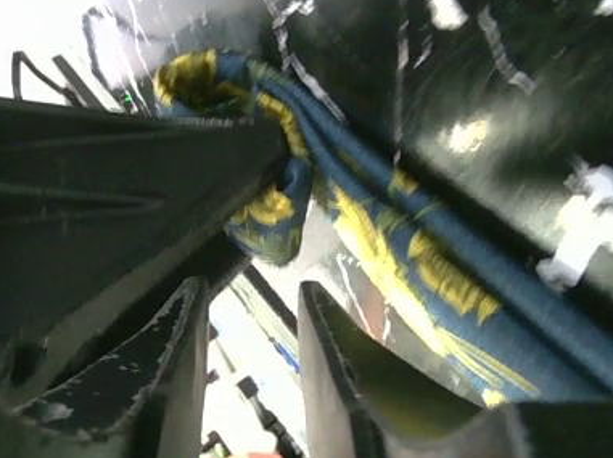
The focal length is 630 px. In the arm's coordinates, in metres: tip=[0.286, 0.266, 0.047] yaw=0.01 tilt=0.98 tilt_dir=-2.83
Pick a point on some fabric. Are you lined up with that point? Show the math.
Fabric: at (481, 309)
Going straight down, the gripper lands at: (351, 219)
Offset right in the picture ≈ 0.036 m
Offset up in the picture ≈ 0.023 m, after correcting for the viewing angle (in raw pixels, the point is below the landing spot)
Picture right, in the arm's axes = (cos(yaw), sin(yaw)) = (cos(0.01), sin(0.01)) = (1.000, 0.010)
Picture up, in the arm's axes = (-sin(yaw), cos(yaw)) = (-0.010, 1.000)
Move = offset right × picture right + offset up × picture up = 0.036 × (1.000, 0.010) + 0.023 × (-0.010, 1.000) = (0.036, 0.023) m
Target = tip + move = (0.286, 0.266) + (0.036, 0.023) = (0.322, 0.289) m
Distance to move = √(0.036² + 0.023²) = 0.043 m
Lined up (within 0.02 m)? 0.043 ≥ 0.02, so no
